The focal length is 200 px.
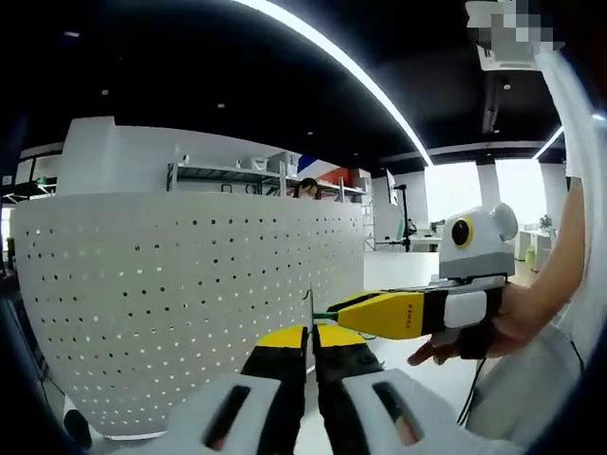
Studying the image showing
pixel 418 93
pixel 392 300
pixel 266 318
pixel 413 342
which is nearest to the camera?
pixel 392 300

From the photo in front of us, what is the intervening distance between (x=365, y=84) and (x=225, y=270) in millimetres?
2357

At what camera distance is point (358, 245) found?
0.515 m

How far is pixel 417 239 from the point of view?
3.278 metres

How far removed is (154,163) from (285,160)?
74.67 inches

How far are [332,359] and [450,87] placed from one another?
3.608 m

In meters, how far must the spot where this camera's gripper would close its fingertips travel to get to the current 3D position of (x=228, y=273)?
0.168

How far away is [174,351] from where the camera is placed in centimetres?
18.5

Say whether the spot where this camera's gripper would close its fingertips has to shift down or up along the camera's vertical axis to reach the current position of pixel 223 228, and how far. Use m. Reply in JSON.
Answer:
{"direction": "up", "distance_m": 0.054}

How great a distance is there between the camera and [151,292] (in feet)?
0.577

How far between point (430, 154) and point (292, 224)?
5.428 meters

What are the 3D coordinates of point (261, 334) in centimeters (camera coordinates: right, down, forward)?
(-7.3, 16.6, 28.9)

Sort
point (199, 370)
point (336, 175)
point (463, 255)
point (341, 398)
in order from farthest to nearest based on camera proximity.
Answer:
point (336, 175)
point (199, 370)
point (463, 255)
point (341, 398)

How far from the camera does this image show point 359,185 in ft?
15.195

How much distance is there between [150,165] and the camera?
6.188ft

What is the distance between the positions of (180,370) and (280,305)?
7.80 inches

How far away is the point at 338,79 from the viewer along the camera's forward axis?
200.2 centimetres

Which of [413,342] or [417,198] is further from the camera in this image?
[417,198]

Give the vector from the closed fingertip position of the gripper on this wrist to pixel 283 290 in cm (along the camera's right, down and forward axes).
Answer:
(-3.7, 4.9, 20.2)

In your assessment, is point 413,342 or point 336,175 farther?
point 336,175

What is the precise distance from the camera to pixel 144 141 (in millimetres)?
1782

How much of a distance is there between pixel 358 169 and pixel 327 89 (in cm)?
284.0

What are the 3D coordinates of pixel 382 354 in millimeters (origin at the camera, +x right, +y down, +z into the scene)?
(187, 303, 403)

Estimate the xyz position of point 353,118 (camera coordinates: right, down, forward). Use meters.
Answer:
(0.793, -1.916, 2.975)

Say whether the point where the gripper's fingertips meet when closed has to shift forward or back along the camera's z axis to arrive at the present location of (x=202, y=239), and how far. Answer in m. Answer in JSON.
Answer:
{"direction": "forward", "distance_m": 0.106}

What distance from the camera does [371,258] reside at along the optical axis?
5.706 feet

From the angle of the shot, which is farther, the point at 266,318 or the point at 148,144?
the point at 148,144
